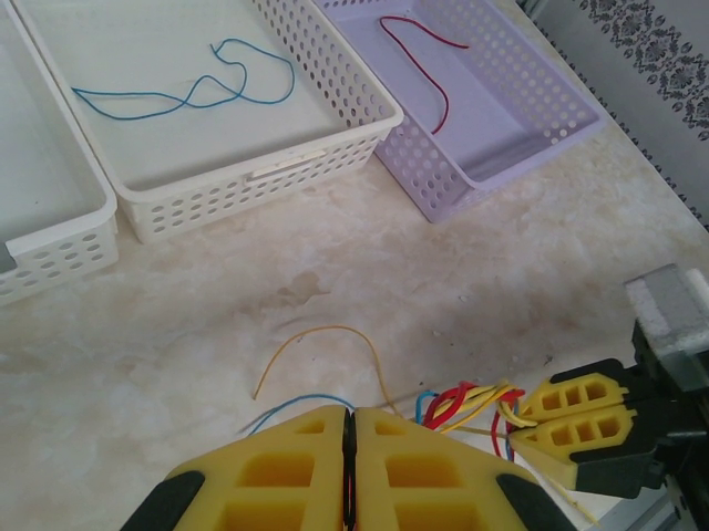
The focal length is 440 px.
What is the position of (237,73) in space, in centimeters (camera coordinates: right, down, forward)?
(-11.9, -21.2, 47.0)

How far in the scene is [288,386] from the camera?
0.34 m

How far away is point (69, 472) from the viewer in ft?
0.89

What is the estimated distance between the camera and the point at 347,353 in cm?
36.4

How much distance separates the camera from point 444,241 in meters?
0.45

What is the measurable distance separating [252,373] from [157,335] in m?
0.08

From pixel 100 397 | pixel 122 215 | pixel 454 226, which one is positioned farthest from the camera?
pixel 454 226

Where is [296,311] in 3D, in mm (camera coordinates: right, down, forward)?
(-43, 36, 367)

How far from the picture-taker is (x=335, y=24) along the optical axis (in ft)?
1.42

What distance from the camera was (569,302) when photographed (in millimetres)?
464

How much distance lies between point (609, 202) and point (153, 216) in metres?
0.55

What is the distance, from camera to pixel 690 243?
57.9cm

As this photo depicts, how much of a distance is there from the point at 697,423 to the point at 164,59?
0.52 meters

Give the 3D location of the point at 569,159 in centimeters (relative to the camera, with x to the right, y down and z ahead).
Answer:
(30.2, -14.8, 58.6)

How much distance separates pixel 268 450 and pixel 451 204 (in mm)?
378

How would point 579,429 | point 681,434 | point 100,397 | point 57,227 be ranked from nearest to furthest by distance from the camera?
point 681,434 < point 579,429 < point 57,227 < point 100,397

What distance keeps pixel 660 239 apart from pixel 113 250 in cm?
63.4

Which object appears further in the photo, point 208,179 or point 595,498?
point 595,498

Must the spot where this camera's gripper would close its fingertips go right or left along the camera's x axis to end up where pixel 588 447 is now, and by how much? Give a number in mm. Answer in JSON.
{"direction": "right", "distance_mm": 120}

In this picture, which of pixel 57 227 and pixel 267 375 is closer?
pixel 57 227

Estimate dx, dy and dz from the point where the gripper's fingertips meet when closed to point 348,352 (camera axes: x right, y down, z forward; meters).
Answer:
(0.000, 0.035, 0.271)

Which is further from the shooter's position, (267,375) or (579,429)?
(267,375)

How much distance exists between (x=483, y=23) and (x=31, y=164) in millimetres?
540

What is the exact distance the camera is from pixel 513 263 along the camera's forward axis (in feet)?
1.53

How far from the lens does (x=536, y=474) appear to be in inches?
14.21

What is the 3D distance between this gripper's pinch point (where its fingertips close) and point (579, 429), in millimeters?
187

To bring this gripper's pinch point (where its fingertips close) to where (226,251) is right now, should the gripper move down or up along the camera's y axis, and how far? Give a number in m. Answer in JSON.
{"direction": "up", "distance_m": 0.049}
